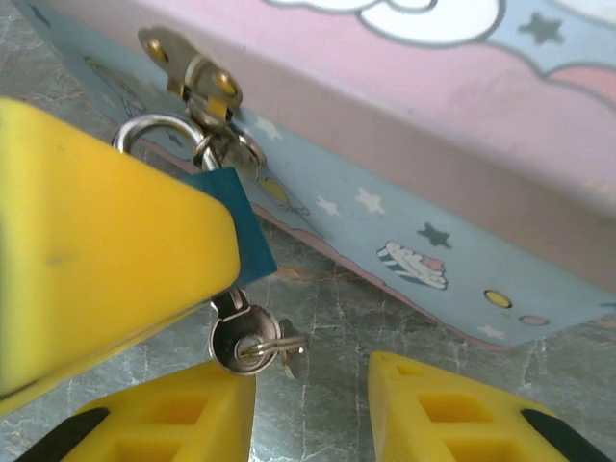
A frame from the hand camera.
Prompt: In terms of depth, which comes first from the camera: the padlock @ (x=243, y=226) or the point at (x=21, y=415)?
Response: The padlock @ (x=243, y=226)

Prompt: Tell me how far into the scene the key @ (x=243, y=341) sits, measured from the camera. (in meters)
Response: 0.077 meters

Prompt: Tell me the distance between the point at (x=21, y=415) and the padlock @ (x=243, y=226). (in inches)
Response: 5.6 inches

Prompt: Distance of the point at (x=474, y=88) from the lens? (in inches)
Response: 1.8 inches

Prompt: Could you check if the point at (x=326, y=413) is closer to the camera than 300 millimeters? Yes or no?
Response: Yes

